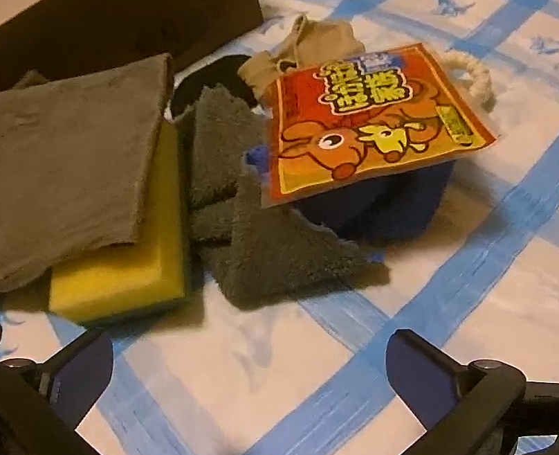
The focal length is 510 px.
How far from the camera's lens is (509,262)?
24.5cm

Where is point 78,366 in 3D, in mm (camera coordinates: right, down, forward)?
(-45, 32, 108)

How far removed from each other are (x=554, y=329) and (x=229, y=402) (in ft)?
0.517

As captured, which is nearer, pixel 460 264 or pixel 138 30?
pixel 460 264

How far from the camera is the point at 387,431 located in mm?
208

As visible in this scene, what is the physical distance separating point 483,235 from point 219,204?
0.468 feet

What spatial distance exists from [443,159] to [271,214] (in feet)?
0.269

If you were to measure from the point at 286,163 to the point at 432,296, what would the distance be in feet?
0.316

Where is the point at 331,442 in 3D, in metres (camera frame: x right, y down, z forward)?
(0.023, 0.093, 0.211)

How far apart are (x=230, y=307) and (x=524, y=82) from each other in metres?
0.253

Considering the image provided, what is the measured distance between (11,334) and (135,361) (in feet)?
0.309

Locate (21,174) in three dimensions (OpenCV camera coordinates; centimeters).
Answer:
(-16.2, -3.2, 29.5)

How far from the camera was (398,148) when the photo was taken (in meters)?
0.229

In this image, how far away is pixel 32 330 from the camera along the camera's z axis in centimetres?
28.3

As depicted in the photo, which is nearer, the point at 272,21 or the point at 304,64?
the point at 304,64

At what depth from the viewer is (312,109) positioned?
0.908 ft

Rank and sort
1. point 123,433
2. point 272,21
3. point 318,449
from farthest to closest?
point 272,21, point 123,433, point 318,449

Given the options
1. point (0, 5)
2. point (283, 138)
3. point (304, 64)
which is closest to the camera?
point (283, 138)

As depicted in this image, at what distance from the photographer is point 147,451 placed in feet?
0.735

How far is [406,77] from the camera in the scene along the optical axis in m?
0.280

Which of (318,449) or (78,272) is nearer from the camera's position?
(318,449)

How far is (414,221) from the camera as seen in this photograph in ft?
0.830

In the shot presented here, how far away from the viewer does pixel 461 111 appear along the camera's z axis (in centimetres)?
24.3
